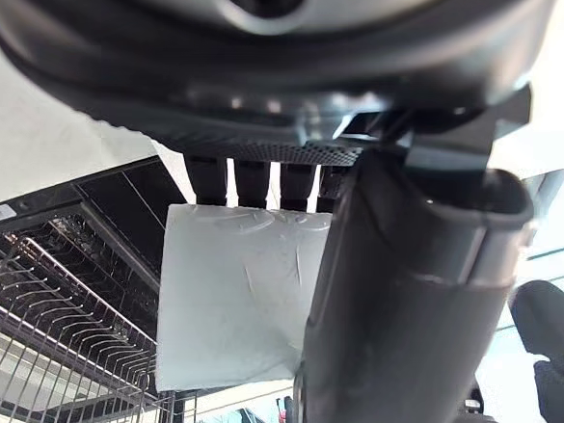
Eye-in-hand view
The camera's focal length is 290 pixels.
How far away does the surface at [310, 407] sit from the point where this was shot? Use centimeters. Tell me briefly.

Along the camera's viewing axis, the surface at [310, 407] is 7.5 centimeters out.

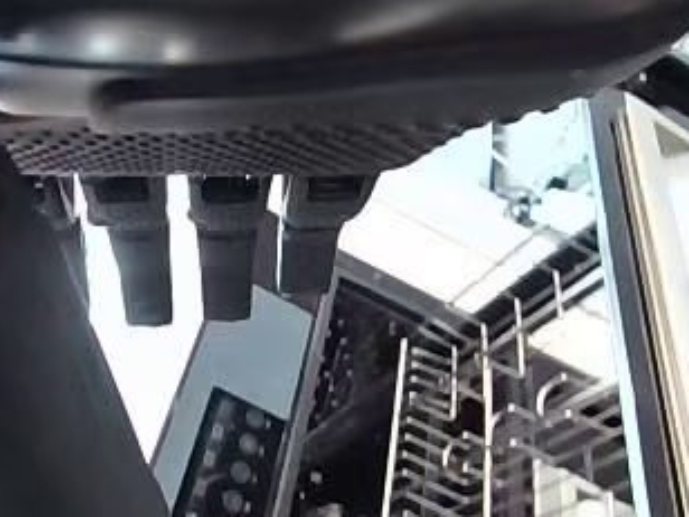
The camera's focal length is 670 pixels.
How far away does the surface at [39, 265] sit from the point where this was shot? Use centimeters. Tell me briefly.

Along the camera's viewing axis, the surface at [39, 265] is 5.6 centimeters out.

